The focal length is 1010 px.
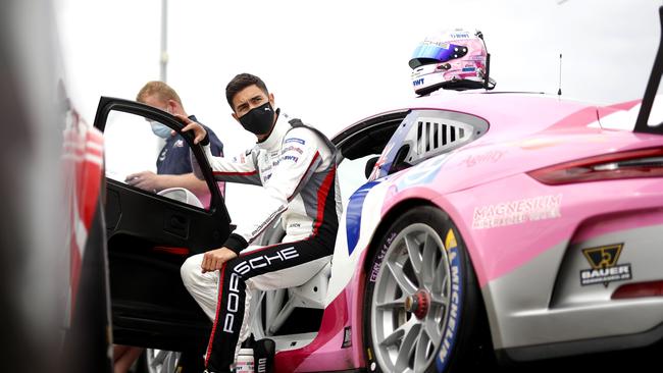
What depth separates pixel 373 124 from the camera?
5.70 metres

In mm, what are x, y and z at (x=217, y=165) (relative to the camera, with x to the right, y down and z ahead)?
(-718, -132, 6363)

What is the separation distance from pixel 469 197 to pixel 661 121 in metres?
0.74

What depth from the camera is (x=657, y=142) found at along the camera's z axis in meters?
3.49

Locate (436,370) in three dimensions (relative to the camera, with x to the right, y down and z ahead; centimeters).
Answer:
(40, 71, 387)

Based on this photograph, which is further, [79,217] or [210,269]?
[210,269]

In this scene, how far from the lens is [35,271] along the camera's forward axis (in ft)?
5.45

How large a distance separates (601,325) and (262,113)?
2987mm

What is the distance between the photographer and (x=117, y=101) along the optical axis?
5547 millimetres

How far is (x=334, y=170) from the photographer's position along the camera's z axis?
585 cm

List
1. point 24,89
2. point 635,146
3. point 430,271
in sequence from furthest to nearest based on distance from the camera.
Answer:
point 430,271
point 635,146
point 24,89

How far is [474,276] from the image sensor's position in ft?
12.2

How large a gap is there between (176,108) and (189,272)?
1.67 m

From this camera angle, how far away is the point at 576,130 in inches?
155

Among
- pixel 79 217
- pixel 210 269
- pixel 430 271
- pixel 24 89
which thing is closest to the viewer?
pixel 24 89

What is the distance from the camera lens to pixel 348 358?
15.8ft

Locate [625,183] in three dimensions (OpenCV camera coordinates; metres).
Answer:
(1.00, -0.01, 3.42)

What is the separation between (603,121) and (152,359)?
168 inches

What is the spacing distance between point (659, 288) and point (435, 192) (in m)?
1.00

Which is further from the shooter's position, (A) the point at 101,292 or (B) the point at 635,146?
(B) the point at 635,146

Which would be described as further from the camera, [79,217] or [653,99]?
[653,99]

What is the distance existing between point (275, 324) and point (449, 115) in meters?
1.81

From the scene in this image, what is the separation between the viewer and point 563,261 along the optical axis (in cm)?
349
